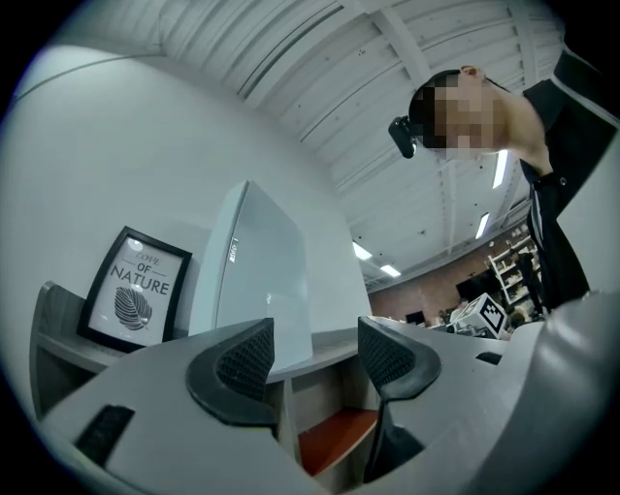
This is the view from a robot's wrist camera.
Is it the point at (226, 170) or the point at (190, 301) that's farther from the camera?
the point at (226, 170)
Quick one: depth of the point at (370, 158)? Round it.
148cm
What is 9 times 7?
63
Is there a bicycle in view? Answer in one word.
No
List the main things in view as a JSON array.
["framed print", "white box-like object", "shelf unit", "gripper jaws", "person", "ceiling lights", "block with black-and-white marker"]
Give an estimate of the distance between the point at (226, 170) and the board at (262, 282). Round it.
45cm
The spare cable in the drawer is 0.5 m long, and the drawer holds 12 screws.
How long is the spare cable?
0.5 m
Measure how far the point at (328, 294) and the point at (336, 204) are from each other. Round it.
77cm
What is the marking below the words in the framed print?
It is a dark leaf shape with striped veins on a white background.
